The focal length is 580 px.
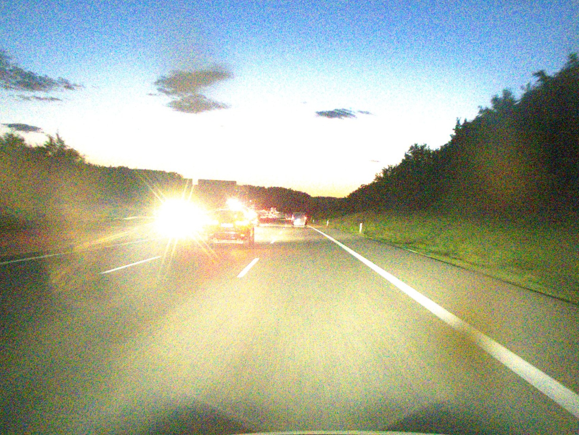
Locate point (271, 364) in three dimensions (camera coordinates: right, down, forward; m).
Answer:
(-0.19, 1.46, 6.11)

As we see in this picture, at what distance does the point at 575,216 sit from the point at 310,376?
2126 cm

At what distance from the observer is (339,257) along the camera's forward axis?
22031 millimetres

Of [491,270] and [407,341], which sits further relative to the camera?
[491,270]

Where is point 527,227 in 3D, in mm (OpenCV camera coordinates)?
(11040, 442, 26691)

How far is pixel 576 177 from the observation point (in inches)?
1012

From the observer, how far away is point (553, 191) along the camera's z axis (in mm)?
30137

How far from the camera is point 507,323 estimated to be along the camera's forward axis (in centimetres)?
852

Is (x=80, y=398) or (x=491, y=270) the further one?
(x=491, y=270)

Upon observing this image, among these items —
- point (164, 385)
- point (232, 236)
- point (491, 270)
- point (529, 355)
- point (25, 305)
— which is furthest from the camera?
point (232, 236)

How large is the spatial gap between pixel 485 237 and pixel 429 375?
85.4ft

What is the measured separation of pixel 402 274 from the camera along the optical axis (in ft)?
51.3

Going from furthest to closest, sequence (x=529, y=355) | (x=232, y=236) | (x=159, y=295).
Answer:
1. (x=232, y=236)
2. (x=159, y=295)
3. (x=529, y=355)

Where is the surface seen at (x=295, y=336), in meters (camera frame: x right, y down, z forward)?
(0.08, 1.46, 7.55)

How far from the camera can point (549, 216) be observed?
2584 cm

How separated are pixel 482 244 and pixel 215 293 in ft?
67.0

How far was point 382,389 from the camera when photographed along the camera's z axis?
5.18m

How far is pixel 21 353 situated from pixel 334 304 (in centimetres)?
516

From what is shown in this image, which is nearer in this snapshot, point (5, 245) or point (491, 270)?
point (491, 270)

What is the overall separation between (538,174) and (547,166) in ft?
2.85

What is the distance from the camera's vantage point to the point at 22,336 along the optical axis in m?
7.38

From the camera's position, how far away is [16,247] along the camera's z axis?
20811 millimetres

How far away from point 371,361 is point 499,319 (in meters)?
3.58
